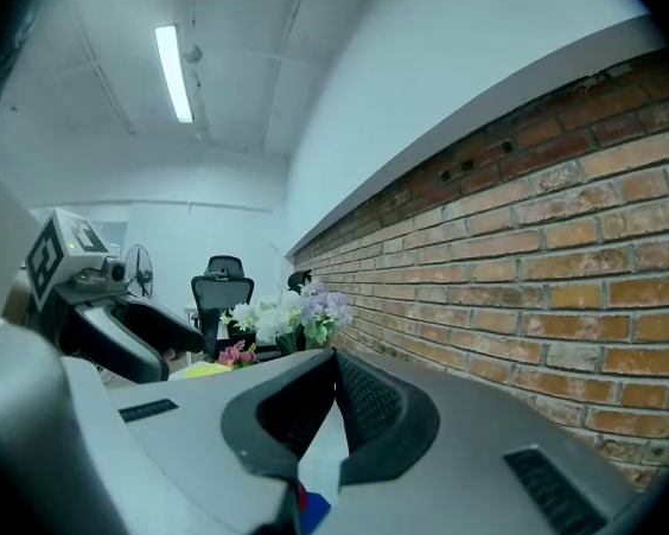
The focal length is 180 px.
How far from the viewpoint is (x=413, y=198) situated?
578 mm

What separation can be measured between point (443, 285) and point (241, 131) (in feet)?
10.569

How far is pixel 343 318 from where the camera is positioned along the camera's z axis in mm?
338

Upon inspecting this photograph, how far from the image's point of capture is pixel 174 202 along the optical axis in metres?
2.055

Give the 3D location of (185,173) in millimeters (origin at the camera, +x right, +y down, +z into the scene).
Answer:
(-2308, -1431, 2112)

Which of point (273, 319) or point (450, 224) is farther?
point (450, 224)

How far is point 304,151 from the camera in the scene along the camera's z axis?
5.509 feet

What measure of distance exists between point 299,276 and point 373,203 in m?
0.780

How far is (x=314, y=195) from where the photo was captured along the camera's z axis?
1199 millimetres

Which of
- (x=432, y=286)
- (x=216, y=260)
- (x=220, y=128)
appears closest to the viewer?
(x=432, y=286)

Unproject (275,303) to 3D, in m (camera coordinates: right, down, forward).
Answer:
(-0.133, 0.081, 0.392)

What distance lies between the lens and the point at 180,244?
6.820ft

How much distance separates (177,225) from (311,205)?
2241mm

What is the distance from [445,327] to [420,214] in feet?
1.204

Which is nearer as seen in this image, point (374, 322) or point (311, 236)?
point (374, 322)

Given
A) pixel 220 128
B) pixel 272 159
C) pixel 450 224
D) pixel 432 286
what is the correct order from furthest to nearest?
pixel 272 159, pixel 220 128, pixel 432 286, pixel 450 224

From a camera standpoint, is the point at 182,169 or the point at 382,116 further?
the point at 182,169

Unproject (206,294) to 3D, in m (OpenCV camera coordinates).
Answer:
(-1.055, 0.230, 1.304)

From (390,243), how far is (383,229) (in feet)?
0.261

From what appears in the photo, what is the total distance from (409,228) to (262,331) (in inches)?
21.84

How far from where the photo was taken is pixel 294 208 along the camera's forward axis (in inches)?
75.32

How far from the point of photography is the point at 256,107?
1775 mm

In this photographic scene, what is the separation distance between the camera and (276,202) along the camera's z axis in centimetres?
267.7
